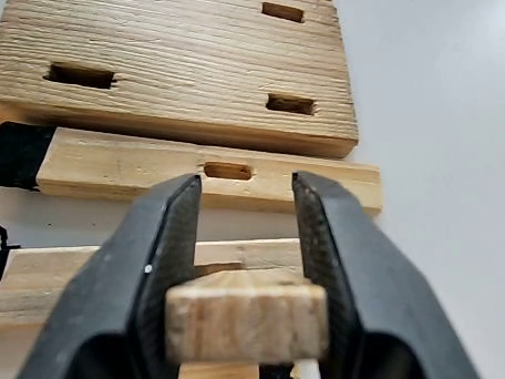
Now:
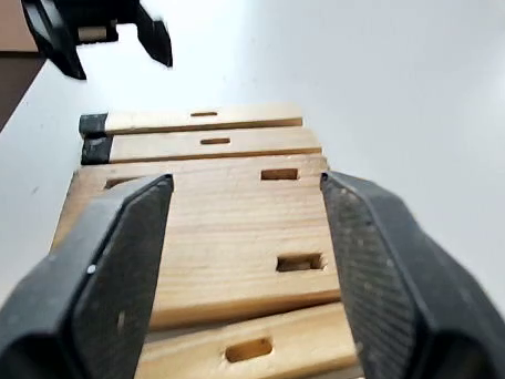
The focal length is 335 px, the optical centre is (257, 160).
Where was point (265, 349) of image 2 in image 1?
[244, 176]
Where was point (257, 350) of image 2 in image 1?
[236, 175]
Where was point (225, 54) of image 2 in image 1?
out of view
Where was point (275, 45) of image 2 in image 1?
out of view
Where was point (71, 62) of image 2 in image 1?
out of view
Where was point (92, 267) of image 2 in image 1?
on the gripper
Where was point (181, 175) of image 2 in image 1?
out of view
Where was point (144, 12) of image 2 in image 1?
out of view
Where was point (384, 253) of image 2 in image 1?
on the gripper
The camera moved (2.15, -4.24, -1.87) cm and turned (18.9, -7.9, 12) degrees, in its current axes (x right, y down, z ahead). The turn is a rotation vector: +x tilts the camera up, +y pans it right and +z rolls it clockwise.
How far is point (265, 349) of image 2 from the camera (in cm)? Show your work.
Match in image 1: (244, 176)
Lens distortion: small
Corrected for the turn = (244, 176) rotated by (-18.9, 7.9, -12) degrees = (307, 290)
Disparity in y = 290 - 349 = -59 px
Pixels from centre = 290 - 160 = 130 px
Depth = (focal length · move down - pixels from centre · move ahead) / disparity = (335 · (-4.24) - 130 · (-1.87)) / (-59) = (-1420.4 - (-243.1)) / (-59) = -1177.3 / (-59) = 20.0 cm
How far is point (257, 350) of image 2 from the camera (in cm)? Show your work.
Match in image 1: (236, 175)
Lens distortion: small
Corrected for the turn = (236, 175) rotated by (-18.9, 7.9, -12) degrees = (299, 291)
Disparity in y = 291 - 350 = -59 px
Pixels from centre = 291 - 160 = 131 px
Depth = (focal length · move down - pixels from centre · move ahead) / disparity = (335 · (-4.24) - 131 · (-1.87)) / (-59) = (-1420.4 - (-244.97)) / (-59) = -1175.43 / (-59) = 19.9 cm
